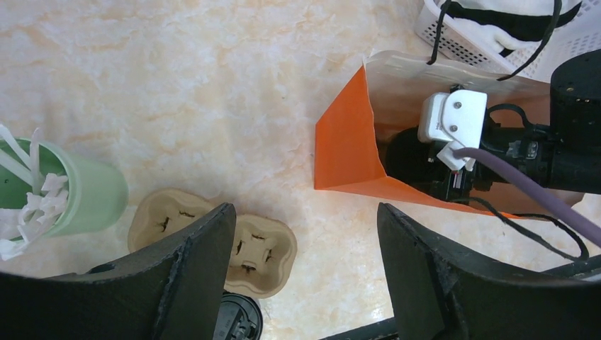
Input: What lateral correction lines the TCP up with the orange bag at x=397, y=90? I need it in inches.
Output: right: 4.1
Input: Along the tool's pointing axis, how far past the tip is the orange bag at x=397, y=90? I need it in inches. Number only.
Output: 8.3
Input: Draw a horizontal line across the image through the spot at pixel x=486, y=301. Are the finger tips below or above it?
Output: above
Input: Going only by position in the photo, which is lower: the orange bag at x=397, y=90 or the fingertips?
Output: the fingertips
